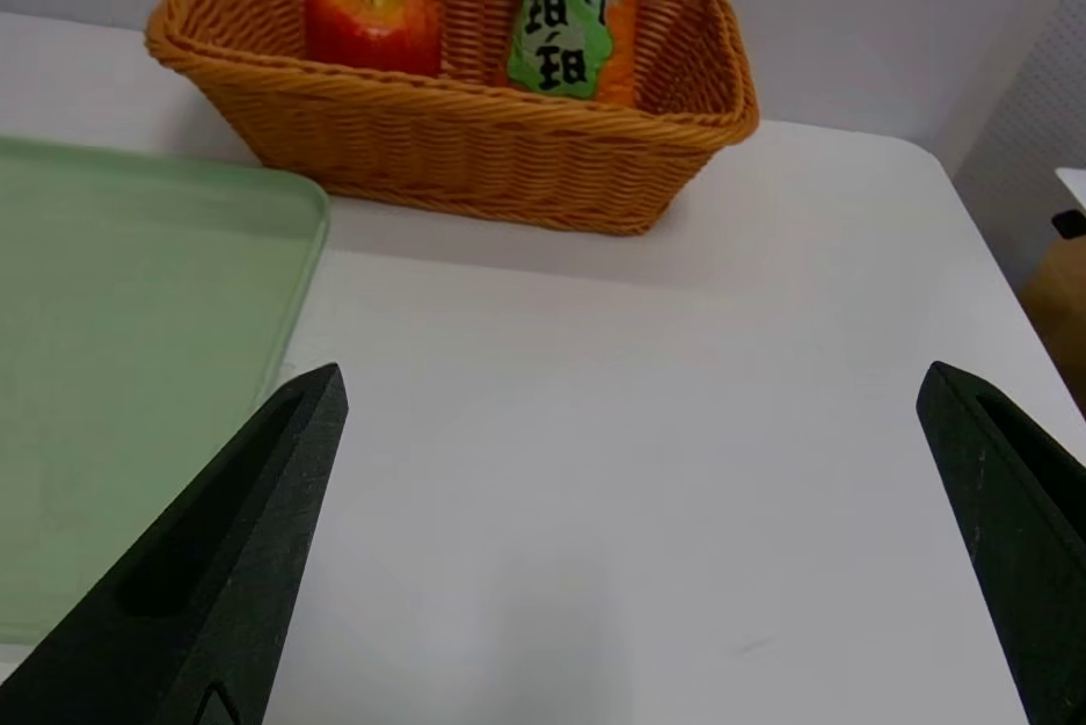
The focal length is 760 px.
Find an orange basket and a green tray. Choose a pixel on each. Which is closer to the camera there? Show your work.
Orange basket: pixel (447, 144), depth ≈ 37.6 cm
Green tray: pixel (51, 367), depth ≈ 31.2 cm
Compare the depths: 31.2 < 37.6
Answer: green tray
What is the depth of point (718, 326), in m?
0.397
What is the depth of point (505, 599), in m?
0.278
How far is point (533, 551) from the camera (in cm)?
29.3
